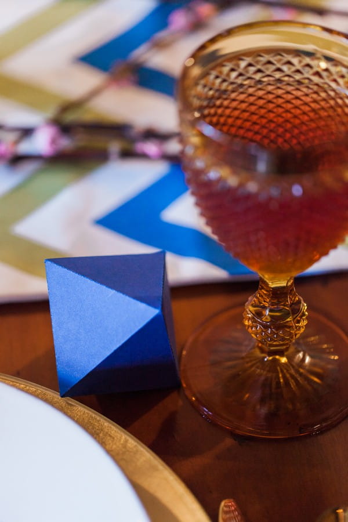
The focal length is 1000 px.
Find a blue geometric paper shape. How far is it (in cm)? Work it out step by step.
Position in the image: (111, 323)
Edge pixels: (95, 257), (129, 390)
Apparent size = sqrt((129 - 95)^2 + (390 - 257)^2) = 137 px
True size ≈ 6.1 cm
Distance = focal length * true size / apparent size = 1000 * 6.1 / 137 = 44.5 cm
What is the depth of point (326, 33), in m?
0.447
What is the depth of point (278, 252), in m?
0.414
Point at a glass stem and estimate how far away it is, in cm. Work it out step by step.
Position in the image: (275, 316)
Edge pixels: (272, 354), (278, 281)
Apparent size = sqrt((278 - 272)^2 + (354 - 281)^2) = 73 px
True size ≈ 3.4 cm
Distance = focal length * true size / apparent size = 1000 * 3.4 / 73 = 46.6 cm
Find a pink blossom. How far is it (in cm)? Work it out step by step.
Position in the image: (47, 140)
Edge pixels: (46, 123), (49, 156)
Apparent size = sqrt((49 - 46)^2 + (156 - 123)^2) = 33 px
True size ≈ 2.0 cm
Distance = focal length * true size / apparent size = 1000 * 2.0 / 33 = 60.6 cm
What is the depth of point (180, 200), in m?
0.564
